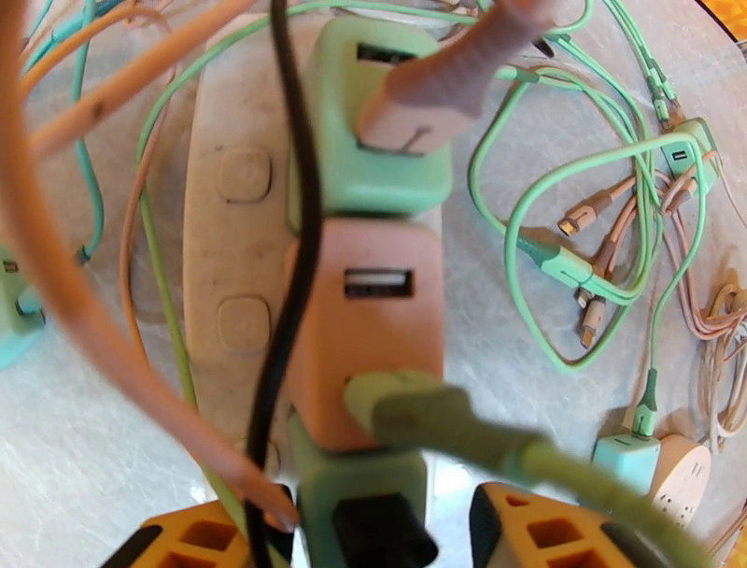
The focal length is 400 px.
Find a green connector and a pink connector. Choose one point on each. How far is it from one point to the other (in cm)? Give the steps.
Green connector: at (354, 54), depth ≈ 6.6 cm
Pink connector: at (374, 310), depth ≈ 6.9 cm
Gap in the image plane ≈ 5.0 cm
Depth gap = 6.9 - 6.6 = 0.3 cm
Total distance = √(gap in the image plane² + depth gap²) = √(5.0² + 0.3²) = 5.0 cm
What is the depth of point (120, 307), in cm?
12.3
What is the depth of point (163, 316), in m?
0.128
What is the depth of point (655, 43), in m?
0.185
